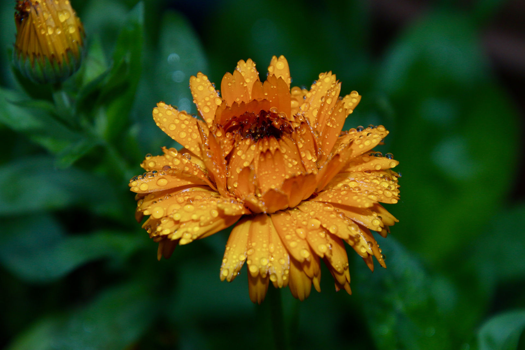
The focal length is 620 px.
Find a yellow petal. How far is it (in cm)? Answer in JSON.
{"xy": [277, 259], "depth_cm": 13.0}
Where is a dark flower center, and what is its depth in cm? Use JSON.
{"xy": [259, 125], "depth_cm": 14.9}
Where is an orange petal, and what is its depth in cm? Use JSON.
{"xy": [188, 215], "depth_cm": 13.0}
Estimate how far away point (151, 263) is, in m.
0.218
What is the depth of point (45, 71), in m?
0.161
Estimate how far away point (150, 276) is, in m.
0.222
